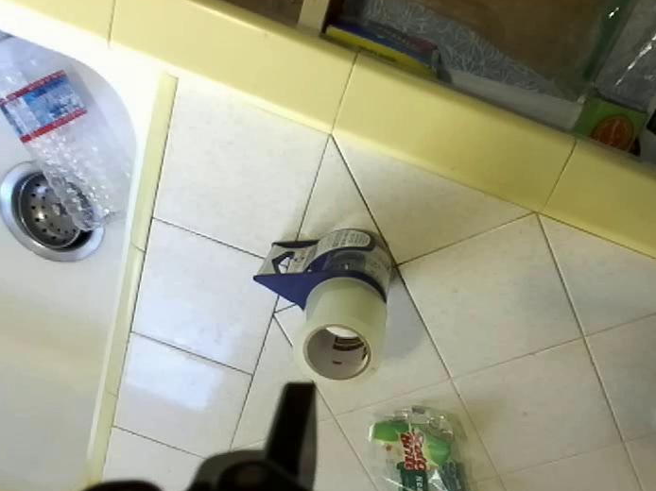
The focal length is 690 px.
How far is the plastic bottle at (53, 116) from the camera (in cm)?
62.2
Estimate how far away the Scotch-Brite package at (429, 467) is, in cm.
61.0
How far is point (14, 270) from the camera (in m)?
0.78
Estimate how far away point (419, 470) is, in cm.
58.6
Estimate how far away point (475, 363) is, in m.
0.55
